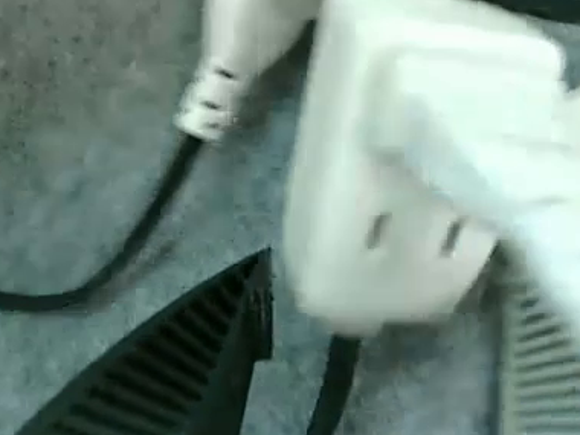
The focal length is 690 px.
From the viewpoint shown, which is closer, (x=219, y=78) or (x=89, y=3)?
(x=219, y=78)

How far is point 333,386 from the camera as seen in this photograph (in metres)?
0.143

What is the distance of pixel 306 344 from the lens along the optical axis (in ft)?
0.491

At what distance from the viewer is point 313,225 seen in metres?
0.104

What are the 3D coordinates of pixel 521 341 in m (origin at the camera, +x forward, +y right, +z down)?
(0.098, 0.033, 0.017)

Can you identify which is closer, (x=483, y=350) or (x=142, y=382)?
(x=142, y=382)

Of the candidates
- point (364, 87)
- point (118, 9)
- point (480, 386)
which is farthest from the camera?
point (118, 9)

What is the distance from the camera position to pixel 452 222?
0.106 metres

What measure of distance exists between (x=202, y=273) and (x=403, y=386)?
0.169 ft

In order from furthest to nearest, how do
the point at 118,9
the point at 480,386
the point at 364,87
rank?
the point at 118,9 → the point at 480,386 → the point at 364,87

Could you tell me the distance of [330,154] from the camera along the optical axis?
0.326 feet

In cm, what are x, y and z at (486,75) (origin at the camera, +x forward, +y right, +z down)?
(9.2, 2.7, -1.9)

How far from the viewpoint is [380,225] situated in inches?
4.06

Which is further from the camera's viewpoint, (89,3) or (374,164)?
(89,3)

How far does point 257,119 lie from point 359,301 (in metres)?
0.062

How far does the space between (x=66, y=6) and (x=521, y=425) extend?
0.493 feet

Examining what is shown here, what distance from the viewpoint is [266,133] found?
15.6 centimetres

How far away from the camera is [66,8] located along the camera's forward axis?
0.584ft

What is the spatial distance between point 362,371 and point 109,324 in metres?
0.062

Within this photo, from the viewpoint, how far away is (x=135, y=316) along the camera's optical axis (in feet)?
0.544

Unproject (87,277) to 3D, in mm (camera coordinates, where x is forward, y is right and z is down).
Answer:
(171, -49, 14)

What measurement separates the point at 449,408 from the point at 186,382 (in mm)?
63

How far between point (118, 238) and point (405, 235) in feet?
0.283
